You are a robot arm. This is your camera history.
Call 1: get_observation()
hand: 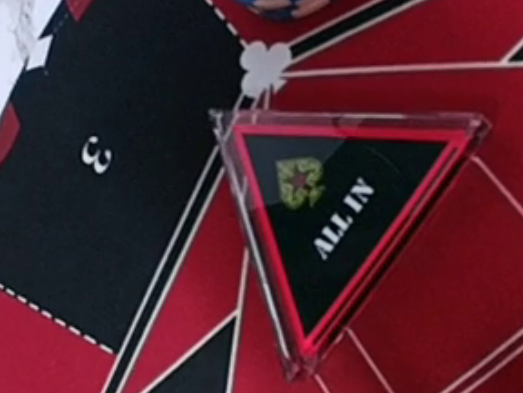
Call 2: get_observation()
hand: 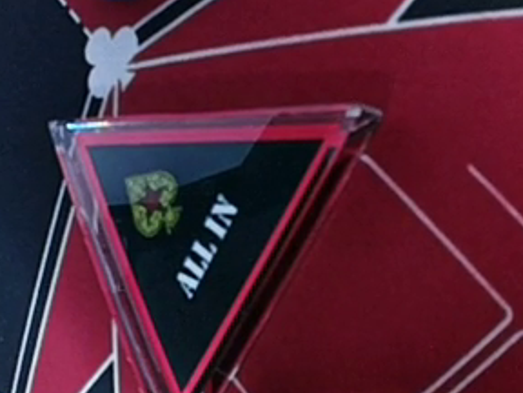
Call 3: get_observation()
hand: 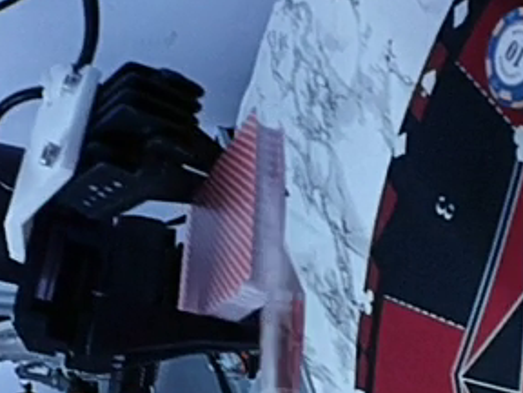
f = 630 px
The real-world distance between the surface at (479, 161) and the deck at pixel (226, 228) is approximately 13.0 cm.
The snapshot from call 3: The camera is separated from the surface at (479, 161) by 28.2 cm.
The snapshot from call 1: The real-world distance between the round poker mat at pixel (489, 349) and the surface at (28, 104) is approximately 17.9 cm.
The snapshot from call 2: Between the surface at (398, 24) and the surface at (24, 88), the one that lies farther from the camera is the surface at (24, 88).
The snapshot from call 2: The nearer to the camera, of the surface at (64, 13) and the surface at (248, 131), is the surface at (248, 131).
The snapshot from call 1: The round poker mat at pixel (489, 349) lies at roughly 11.8 cm from the camera.
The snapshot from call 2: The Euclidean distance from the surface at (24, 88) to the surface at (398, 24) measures 9.4 cm.
